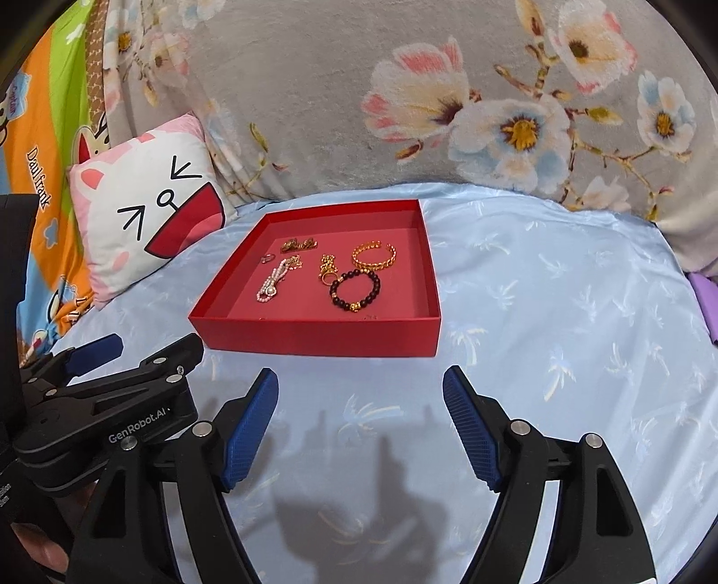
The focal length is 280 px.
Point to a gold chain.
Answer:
[327,266]

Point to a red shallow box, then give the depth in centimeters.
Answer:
(314, 342), 24.0 centimeters

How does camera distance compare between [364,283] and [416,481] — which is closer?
[416,481]

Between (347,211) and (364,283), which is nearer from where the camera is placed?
(364,283)

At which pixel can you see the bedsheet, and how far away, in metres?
(561, 315), 0.242 metres

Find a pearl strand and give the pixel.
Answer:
[273,280]

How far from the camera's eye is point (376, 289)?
0.312 meters

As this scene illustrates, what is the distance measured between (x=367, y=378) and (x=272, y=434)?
0.305 feet

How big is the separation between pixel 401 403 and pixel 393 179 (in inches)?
16.26

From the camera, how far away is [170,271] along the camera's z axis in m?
0.430

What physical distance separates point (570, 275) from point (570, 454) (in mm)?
305

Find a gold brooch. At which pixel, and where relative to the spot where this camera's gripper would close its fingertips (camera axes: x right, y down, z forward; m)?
(298, 244), offset (-0.096, -0.123, 0.277)

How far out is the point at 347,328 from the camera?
223mm

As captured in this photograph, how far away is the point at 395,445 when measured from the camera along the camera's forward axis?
182 millimetres

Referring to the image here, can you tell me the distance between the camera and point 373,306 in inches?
11.74

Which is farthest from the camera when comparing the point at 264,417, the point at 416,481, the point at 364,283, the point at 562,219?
the point at 562,219

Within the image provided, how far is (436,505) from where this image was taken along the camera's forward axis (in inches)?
5.60

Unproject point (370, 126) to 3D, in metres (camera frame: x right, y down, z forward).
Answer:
(0.016, -0.299, 0.406)

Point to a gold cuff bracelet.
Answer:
(373,256)

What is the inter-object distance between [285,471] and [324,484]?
3.1 centimetres

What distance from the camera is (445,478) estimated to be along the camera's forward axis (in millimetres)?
156

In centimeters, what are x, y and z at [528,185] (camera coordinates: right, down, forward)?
(30.3, -21.0, 40.3)

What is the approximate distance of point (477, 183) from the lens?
43.9 cm
